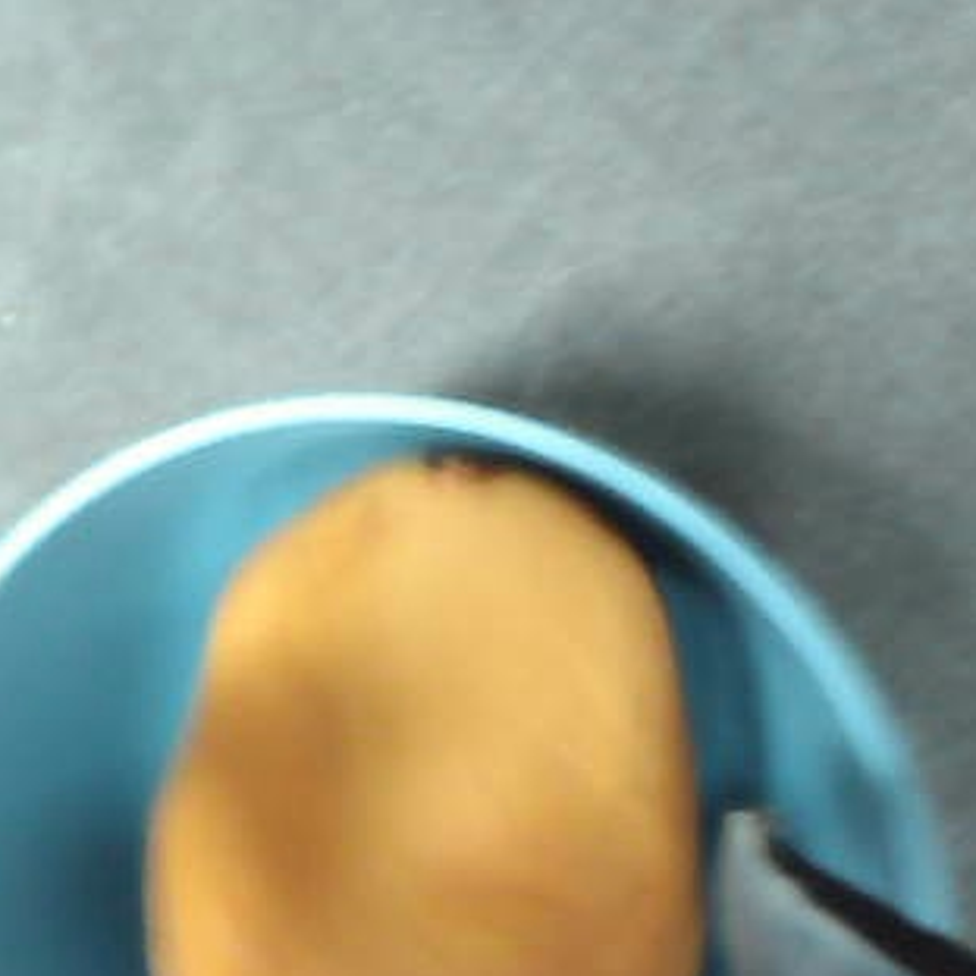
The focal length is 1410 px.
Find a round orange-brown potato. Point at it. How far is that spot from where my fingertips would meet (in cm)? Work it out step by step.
Where the fingertips would meet: pixel (315, 861), depth ≈ 13.4 cm
Round orange-brown potato: pixel (428, 905), depth ≈ 15.5 cm
Forward = object depth - fingertip depth = 15.5 - 13.4 = 2.1 cm
Right of the fingertips ≈ 1.2 cm
Down from the fingertips ≈ 0.9 cm
Total distance = √(forward² + right² + down²) = √(2.1² + 1.2² + 0.9²) = 2.6 cm
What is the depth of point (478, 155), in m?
0.205
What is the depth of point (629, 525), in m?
0.173
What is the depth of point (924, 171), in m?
0.192
